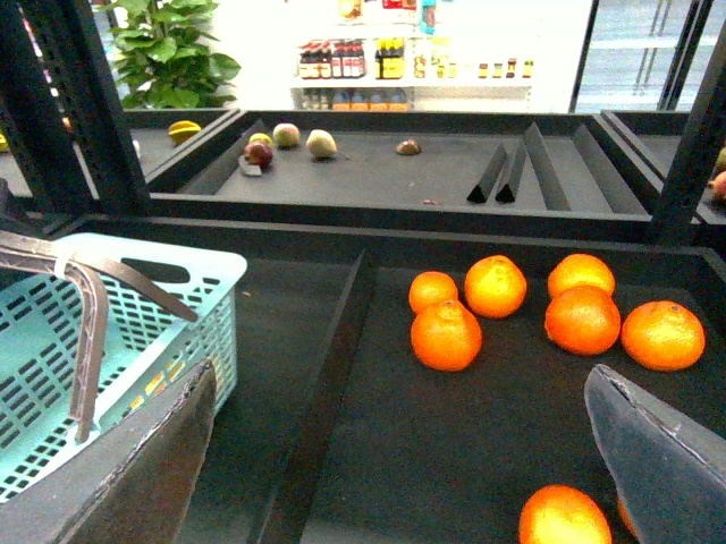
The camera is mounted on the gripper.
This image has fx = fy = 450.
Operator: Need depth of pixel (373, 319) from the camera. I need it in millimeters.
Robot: 739 millimeters
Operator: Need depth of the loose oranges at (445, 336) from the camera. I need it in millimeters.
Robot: 603 millimeters
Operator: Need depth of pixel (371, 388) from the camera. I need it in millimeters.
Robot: 618 millimeters
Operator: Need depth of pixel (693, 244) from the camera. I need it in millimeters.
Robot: 775 millimeters
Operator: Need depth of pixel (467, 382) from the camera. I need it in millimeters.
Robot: 615 millimeters
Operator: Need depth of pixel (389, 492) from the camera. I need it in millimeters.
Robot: 498 millimeters
